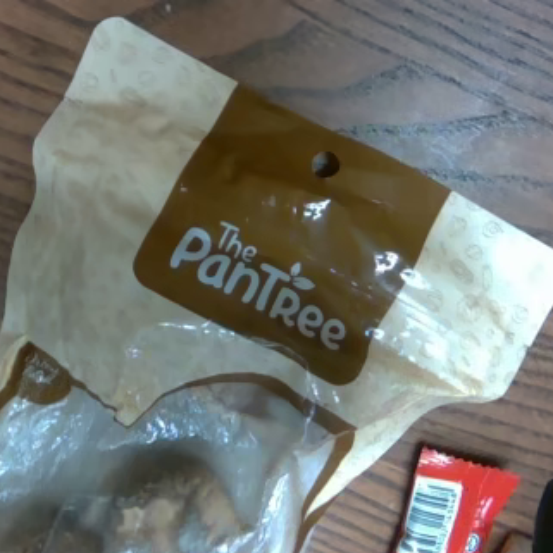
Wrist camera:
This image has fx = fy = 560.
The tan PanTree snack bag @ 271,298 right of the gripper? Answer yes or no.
Yes
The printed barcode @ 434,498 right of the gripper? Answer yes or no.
Yes
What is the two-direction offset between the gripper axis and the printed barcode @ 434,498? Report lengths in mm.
Right 68 mm / down 68 mm
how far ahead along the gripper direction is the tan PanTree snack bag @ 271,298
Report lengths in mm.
69 mm
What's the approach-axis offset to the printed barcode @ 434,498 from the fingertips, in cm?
7.1 cm
